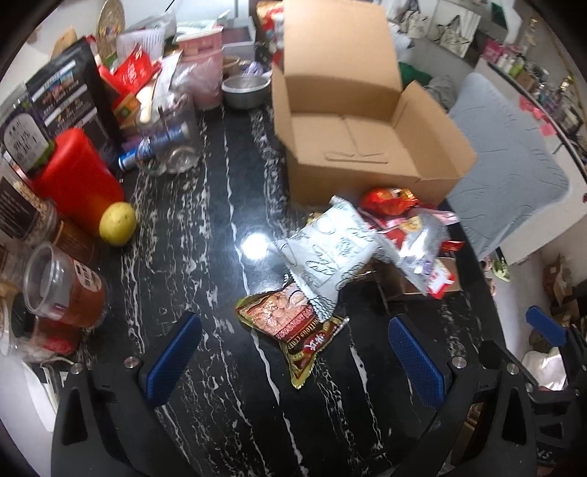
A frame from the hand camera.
Query: depth of the white patterned bag at <330, 254>
(Unit: mm)
Result: 193
Query: Which is closer to the camera if you compare point <227, 346> and the metal bowl at <243, 90>?
Result: point <227, 346>
Query: Answer this for the image: the open cardboard box at <352, 139> closer to the camera than the red wrapped snack at <388, 199>?
Result: No
Query: Tell me if point <317, 290> is farther away than point <222, 308>.
Result: No
Query: how far past point <415, 244> is the black marble table at <205, 227>, depth-wise
(Unit: mm)
Result: 98
Query: How far from the camera would you say the yellow fruit at <117, 223> is, in mm?
Result: 216
Query: What depth would a depth sensor at the camera report for point <191, 257>, in mm?
Result: 252
